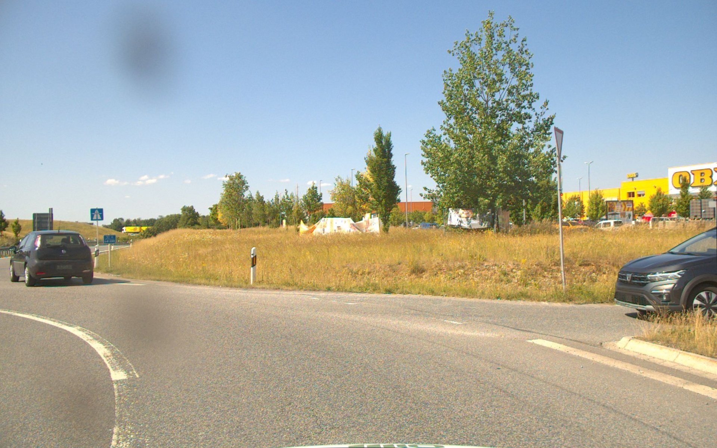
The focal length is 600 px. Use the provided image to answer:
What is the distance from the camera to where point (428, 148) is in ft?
96.0

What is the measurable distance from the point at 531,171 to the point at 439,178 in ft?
14.8

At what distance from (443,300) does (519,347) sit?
4.53 m

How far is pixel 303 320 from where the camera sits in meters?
9.60

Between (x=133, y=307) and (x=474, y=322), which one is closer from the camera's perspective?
(x=474, y=322)

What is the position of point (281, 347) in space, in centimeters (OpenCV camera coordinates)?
(-102, 149, 740)

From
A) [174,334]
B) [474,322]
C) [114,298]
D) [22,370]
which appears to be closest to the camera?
[22,370]

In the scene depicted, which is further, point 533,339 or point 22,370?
point 533,339

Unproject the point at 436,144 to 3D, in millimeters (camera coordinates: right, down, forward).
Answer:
(3677, -3710, 30880)

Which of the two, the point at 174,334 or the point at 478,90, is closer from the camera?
the point at 174,334

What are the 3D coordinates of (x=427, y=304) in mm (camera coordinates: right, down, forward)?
(1163, 1494, 11216)

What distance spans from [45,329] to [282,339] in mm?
3773

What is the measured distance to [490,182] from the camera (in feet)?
97.5

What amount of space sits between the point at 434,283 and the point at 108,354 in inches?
341

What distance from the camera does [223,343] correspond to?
302 inches

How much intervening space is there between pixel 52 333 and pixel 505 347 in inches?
245

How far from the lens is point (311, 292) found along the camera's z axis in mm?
13702

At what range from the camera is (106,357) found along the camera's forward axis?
23.1ft

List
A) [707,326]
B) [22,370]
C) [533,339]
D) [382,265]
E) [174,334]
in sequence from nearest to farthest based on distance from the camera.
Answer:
[22,370] → [707,326] → [533,339] → [174,334] → [382,265]

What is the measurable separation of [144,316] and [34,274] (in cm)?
721

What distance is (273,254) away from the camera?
2208 centimetres

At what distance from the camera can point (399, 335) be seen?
8191 millimetres

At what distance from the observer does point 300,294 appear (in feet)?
43.5
